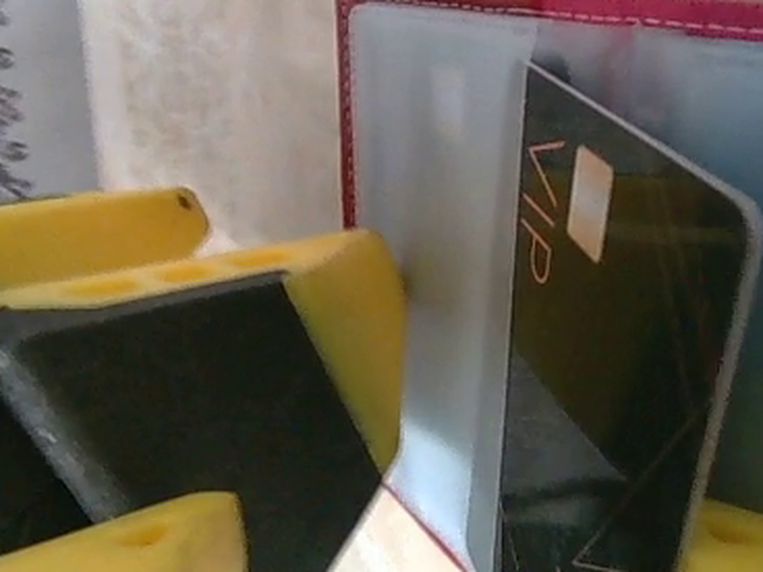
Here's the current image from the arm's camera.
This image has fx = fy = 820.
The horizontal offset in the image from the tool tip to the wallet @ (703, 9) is 30 millimeters right.
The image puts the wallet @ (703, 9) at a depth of 91 millimeters.
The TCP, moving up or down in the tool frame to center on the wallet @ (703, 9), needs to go 55 millimeters up.
